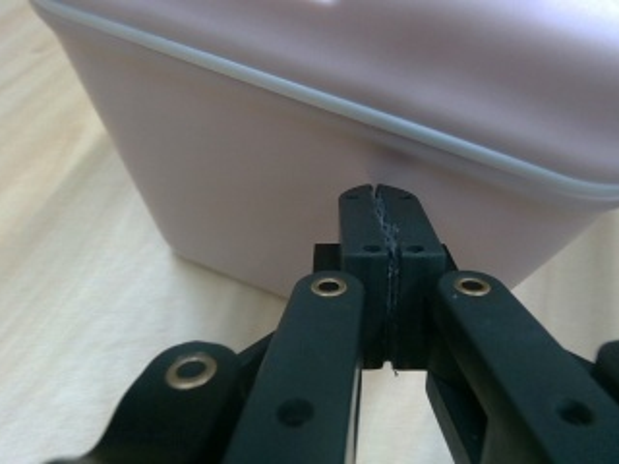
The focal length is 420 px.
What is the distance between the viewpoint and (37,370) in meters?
0.18

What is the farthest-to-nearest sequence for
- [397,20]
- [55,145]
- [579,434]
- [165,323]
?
1. [55,145]
2. [165,323]
3. [397,20]
4. [579,434]

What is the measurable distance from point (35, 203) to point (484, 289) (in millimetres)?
224

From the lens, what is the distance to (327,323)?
6.7 centimetres

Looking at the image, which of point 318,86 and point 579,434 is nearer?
point 579,434

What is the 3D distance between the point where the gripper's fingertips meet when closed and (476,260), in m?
0.04

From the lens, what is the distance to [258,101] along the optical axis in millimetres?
108

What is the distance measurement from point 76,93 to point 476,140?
25.2 cm

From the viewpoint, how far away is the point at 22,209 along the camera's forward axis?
219 mm

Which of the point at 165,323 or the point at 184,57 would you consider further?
the point at 165,323

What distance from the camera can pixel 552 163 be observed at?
0.297 feet

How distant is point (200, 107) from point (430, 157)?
0.07 meters

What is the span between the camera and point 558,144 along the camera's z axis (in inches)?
3.47

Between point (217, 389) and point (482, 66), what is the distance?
79mm

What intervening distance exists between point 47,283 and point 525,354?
0.674 ft

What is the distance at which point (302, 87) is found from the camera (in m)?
0.10

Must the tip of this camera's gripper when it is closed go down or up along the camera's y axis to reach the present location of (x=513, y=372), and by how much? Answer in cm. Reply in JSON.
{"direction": "down", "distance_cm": 2.4}

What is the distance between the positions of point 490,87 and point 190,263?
16.0 cm

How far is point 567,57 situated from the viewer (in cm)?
7.8

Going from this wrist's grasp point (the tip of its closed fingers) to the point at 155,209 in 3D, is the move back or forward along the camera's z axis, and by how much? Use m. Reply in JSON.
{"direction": "forward", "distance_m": 0.072}

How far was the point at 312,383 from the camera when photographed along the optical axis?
0.185ft

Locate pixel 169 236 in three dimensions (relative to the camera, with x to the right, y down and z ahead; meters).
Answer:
(-0.062, 0.002, 0.194)

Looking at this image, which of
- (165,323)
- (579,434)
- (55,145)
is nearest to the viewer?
(579,434)

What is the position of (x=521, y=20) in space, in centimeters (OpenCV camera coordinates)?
(4.1, -4.1, 7.8)

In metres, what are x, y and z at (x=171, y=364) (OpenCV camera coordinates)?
(-0.020, 0.020, 0.064)

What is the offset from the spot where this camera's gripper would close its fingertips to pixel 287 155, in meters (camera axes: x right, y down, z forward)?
(-0.020, -0.015, 0.001)

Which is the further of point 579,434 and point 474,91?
point 474,91
